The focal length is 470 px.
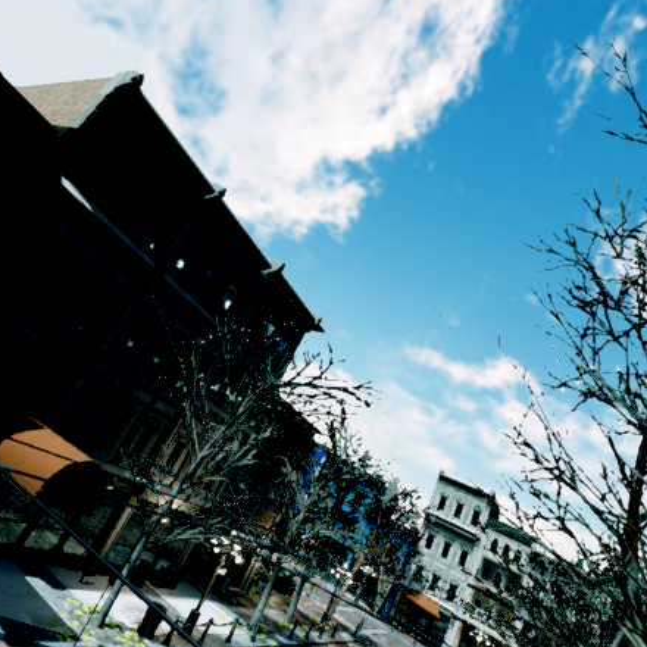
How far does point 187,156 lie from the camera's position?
16079 millimetres

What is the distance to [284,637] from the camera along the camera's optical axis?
76.6 ft

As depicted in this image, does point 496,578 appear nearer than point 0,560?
No

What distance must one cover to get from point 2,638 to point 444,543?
42721 millimetres

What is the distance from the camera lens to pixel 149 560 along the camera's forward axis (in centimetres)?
1948

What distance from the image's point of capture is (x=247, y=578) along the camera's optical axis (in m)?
27.6

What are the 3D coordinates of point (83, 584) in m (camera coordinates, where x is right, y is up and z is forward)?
(-8.40, -8.96, 16.41)

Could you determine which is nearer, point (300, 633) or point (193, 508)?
point (193, 508)

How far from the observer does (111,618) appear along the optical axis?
49.6ft

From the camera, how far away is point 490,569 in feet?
147

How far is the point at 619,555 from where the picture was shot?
63.8 ft

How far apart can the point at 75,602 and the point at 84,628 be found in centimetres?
273

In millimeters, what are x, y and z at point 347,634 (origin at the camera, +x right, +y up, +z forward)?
(1352, -19518, 31293)

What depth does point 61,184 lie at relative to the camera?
1300 centimetres

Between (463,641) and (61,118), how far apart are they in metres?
48.6

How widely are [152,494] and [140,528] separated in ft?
5.05

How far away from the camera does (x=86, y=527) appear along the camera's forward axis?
56.7ft

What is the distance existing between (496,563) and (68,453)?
43357mm

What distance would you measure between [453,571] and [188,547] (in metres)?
32.1

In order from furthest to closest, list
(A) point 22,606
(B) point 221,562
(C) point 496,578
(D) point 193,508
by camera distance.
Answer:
(C) point 496,578 → (D) point 193,508 → (B) point 221,562 → (A) point 22,606

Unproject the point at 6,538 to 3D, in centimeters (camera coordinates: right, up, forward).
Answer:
(-1013, -679, 1482)

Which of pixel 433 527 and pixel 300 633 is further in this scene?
pixel 433 527

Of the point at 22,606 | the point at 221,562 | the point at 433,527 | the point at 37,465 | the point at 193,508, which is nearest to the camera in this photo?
the point at 37,465
